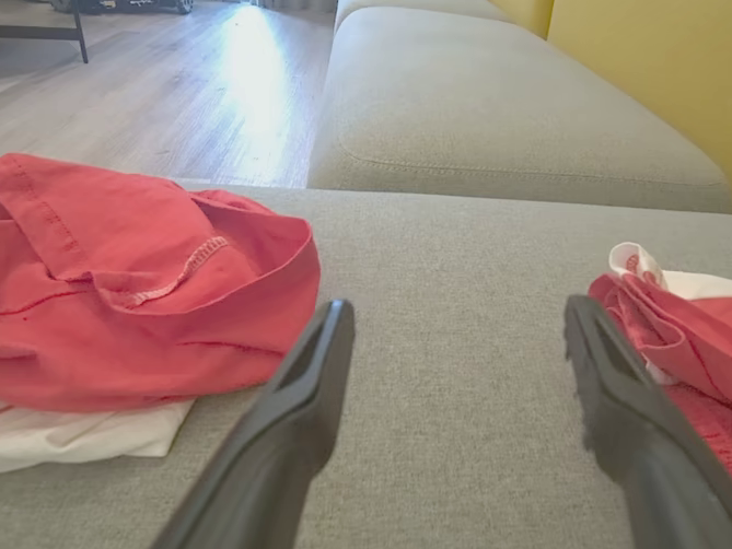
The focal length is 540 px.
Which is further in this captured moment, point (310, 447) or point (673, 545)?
point (310, 447)

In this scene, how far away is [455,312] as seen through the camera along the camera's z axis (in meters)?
0.304

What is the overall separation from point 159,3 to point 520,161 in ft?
9.786

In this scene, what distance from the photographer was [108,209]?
0.299 metres

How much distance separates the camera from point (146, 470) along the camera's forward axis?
0.226 metres

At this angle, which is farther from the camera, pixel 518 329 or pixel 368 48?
pixel 368 48

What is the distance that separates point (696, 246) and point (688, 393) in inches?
10.20

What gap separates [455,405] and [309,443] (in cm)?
18.1

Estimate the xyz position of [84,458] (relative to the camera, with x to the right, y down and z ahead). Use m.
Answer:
(-0.105, 0.070, 0.220)

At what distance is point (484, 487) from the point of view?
0.215 m

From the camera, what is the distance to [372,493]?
8.46 inches

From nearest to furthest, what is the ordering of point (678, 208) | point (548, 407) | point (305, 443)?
point (305, 443) → point (548, 407) → point (678, 208)

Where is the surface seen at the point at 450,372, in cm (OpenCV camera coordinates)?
(4.3, 4.9, 26.6)

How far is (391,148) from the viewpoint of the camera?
639 millimetres

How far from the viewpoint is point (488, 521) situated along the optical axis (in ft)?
0.669

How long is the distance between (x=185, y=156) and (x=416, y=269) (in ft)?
4.049

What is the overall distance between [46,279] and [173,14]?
10.441 feet

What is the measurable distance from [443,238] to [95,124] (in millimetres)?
1482

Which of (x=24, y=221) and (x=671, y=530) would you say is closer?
(x=671, y=530)

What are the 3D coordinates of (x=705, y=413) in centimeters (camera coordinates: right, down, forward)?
(11.6, 4.8, 16.7)

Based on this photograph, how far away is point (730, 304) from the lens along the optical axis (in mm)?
204

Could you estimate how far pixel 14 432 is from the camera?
0.738 feet

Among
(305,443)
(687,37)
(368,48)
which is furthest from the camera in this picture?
(368,48)
